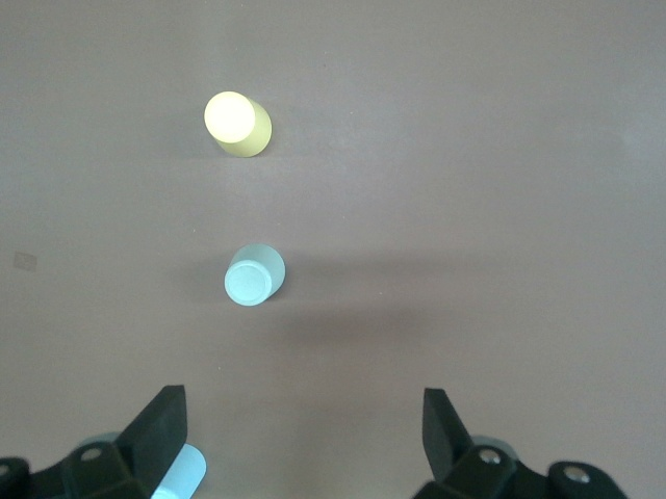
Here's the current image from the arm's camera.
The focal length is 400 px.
In this wrist-cam shot, is the light blue cup at (255, 274) on the left or the right side of the fingers? -> left
Determine the axial distance between the fingertips and the light blue cup at (255, 274). -> 12.4 inches
